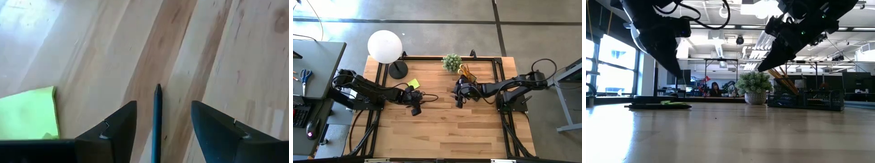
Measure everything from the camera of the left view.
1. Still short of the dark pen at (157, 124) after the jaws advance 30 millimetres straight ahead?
yes
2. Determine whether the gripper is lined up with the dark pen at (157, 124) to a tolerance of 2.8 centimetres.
no
